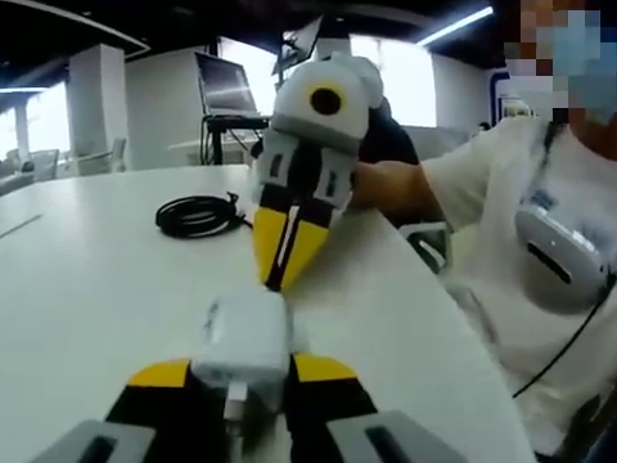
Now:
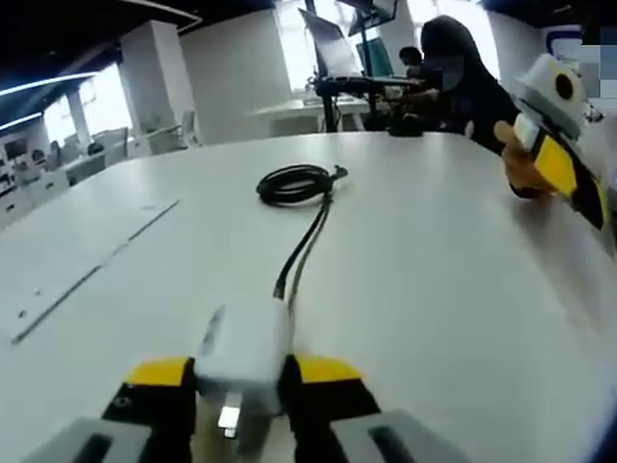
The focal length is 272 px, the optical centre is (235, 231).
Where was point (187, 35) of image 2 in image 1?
[132, 62]
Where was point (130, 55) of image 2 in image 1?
[76, 76]
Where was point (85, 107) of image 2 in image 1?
[29, 123]
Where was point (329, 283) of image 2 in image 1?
[71, 258]
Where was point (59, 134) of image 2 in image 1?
[3, 147]
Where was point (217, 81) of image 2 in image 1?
[154, 111]
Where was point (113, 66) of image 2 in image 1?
[61, 84]
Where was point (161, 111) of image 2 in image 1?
[95, 136]
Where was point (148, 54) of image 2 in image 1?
[93, 77]
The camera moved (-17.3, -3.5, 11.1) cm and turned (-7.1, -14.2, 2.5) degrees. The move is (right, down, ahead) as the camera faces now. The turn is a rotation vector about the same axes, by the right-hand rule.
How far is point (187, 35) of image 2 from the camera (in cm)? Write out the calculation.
In image 1: (132, 62)
Lens distortion: too large to triangulate
Estimated depth ≈ 414.8 cm
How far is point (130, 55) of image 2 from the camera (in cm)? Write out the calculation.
In image 1: (76, 76)
Lens distortion: too large to triangulate
Estimated depth ≈ 357.1 cm
